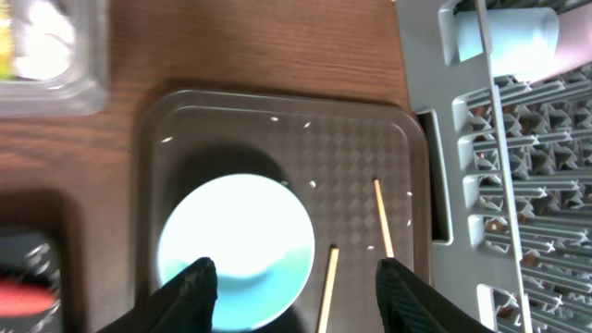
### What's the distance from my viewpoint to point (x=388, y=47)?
35.2 cm.

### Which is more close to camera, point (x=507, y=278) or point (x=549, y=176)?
Point (x=507, y=278).

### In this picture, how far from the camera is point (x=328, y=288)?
30.0 cm.

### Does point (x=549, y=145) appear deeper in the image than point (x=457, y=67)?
Yes.

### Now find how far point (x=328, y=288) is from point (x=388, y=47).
27.7 cm.

